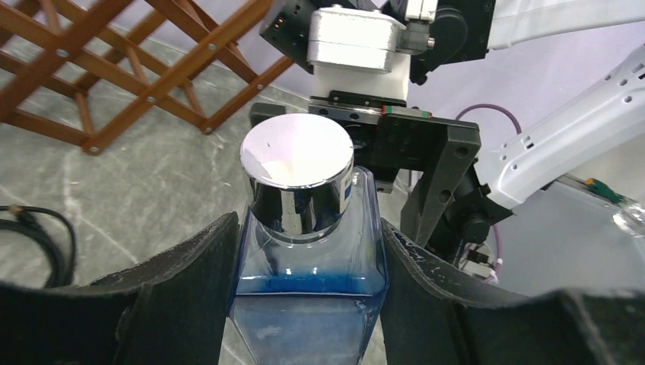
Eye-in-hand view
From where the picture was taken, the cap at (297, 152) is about 9.8cm away.
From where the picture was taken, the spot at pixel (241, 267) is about 11.0cm away.
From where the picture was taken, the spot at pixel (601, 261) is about 60.3cm away.
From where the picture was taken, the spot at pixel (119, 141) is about 46.7cm away.
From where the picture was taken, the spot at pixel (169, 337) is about 7.9cm away.
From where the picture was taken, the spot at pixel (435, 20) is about 21.1cm away.
